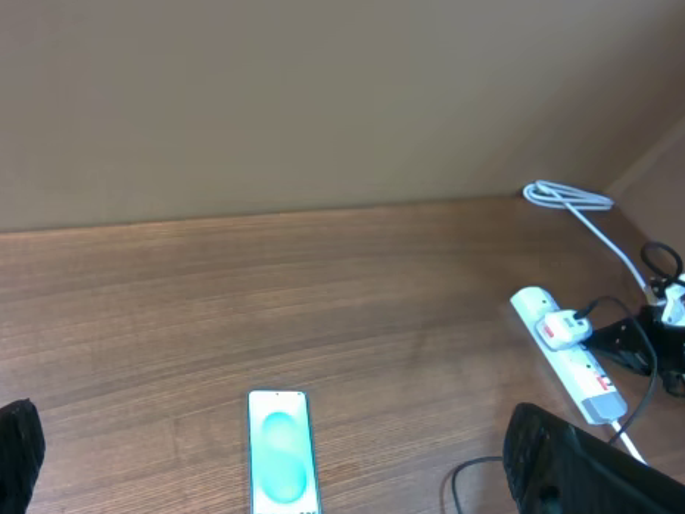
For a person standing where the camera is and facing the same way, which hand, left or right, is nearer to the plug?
right

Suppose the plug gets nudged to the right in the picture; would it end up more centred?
no

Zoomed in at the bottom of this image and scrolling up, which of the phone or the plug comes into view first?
the phone

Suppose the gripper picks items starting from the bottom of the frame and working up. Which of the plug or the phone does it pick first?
the phone

